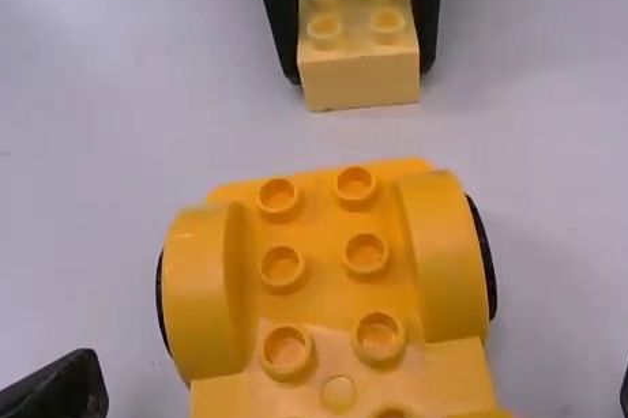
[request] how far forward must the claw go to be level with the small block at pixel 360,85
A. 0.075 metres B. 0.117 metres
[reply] A
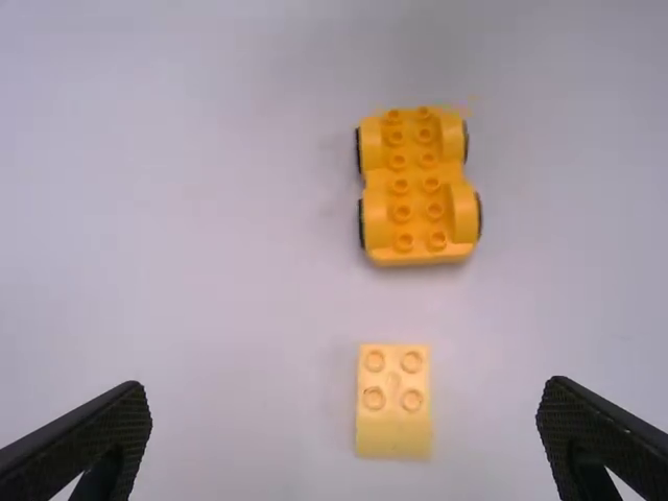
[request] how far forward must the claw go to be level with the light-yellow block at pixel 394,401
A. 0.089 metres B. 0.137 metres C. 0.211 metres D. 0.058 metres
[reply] D
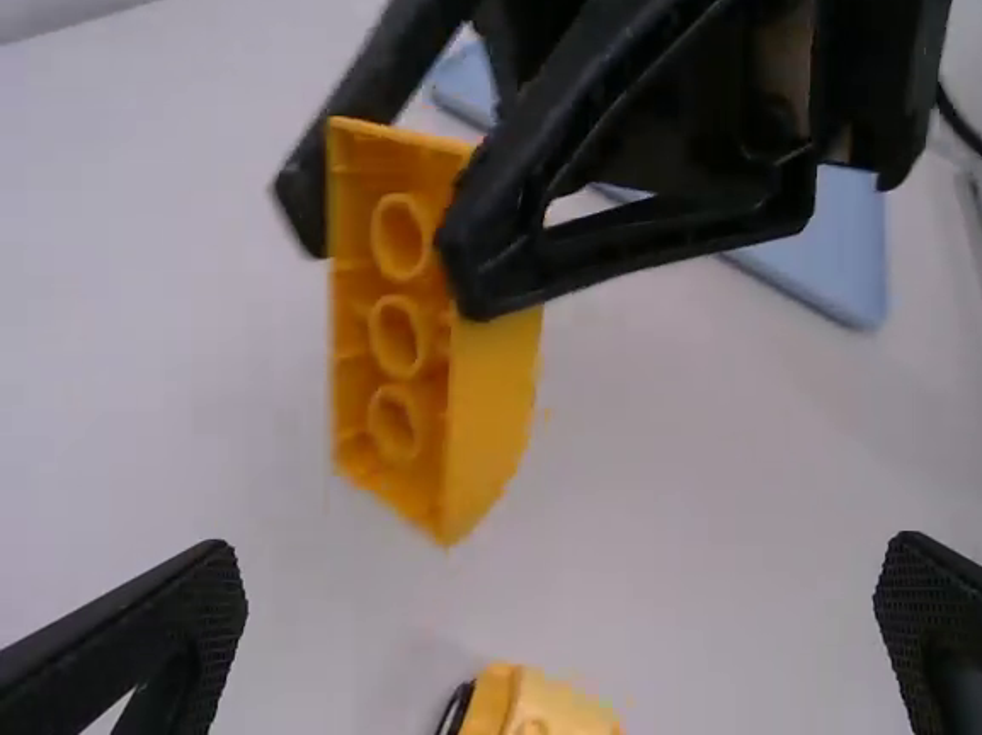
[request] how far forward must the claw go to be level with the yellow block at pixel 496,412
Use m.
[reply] 0.011 metres.
